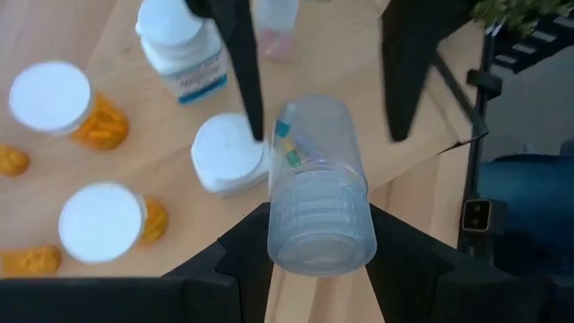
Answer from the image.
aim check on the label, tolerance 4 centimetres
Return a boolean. False
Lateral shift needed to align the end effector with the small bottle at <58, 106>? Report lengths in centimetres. 15.0 centimetres left.
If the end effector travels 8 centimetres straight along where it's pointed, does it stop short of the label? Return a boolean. True
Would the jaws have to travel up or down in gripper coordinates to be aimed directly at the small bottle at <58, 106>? Up.
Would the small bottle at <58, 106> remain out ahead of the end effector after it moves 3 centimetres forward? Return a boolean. True
